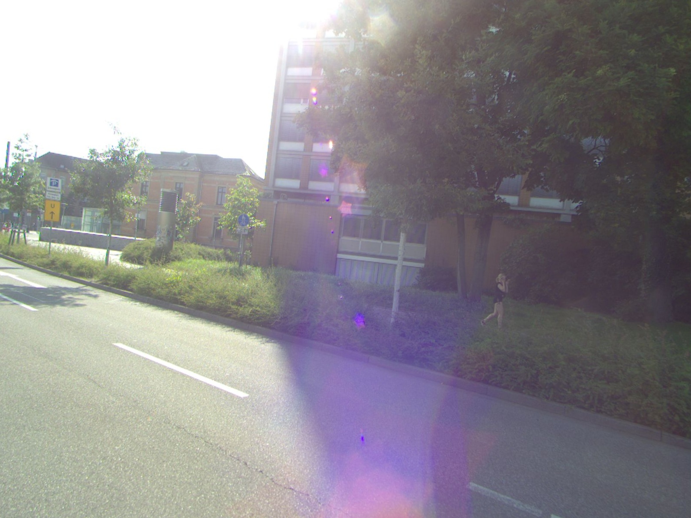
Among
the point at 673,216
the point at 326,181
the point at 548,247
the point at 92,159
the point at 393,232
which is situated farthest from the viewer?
the point at 326,181

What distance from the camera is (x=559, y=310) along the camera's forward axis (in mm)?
19450

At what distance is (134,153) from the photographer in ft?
48.5

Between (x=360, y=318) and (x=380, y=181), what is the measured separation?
2.53 m

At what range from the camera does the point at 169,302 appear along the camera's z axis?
35.5 ft

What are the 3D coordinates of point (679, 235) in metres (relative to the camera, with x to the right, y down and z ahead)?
(13.60, -0.91, 17.74)

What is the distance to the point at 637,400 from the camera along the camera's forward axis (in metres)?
5.21

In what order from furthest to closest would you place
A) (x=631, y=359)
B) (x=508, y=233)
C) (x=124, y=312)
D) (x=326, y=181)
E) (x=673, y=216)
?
1. (x=326, y=181)
2. (x=508, y=233)
3. (x=673, y=216)
4. (x=124, y=312)
5. (x=631, y=359)

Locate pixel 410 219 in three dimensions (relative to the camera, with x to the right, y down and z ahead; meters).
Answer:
(1.10, -0.66, 7.34)

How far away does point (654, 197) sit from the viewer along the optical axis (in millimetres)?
10066

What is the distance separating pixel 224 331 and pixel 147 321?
1.56m

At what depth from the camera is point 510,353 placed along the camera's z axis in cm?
626

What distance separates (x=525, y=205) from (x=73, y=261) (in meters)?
34.1

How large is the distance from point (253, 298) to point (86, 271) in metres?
9.04

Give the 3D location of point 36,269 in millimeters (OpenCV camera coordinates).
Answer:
(-12259, 410, 16583)

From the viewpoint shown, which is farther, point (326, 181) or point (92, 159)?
point (326, 181)

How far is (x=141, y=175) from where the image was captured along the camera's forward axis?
47.0 ft

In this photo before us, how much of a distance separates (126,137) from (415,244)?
1768 centimetres

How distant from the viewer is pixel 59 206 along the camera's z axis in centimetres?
1885

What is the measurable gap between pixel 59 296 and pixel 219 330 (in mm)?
4887

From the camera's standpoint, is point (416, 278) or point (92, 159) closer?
point (92, 159)

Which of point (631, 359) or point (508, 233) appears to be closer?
point (631, 359)

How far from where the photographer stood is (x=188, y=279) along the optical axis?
36.4ft
